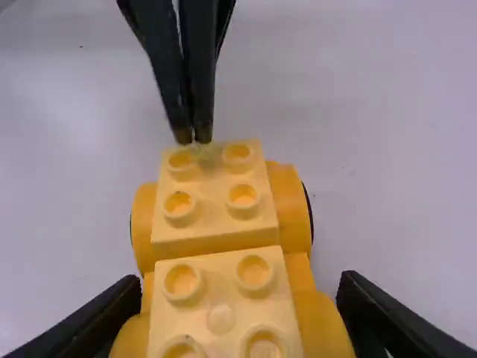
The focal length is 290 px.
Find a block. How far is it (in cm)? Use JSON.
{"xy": [222, 305], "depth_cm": 6.3}
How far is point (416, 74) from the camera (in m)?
0.18
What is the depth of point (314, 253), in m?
0.11
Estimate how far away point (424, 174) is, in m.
0.13
